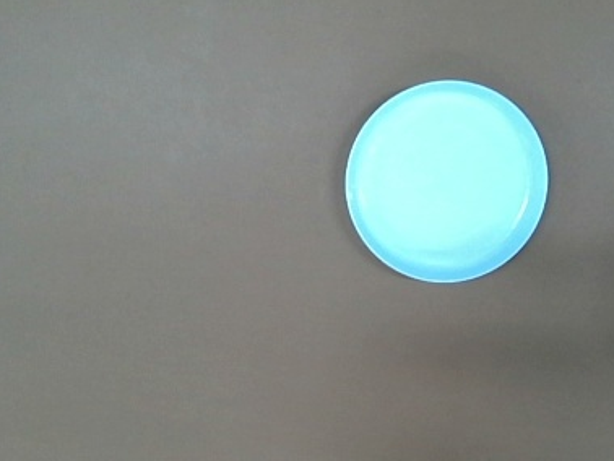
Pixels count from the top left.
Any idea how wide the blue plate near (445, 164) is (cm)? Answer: 18.4
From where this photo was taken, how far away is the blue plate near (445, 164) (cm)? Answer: 58.8
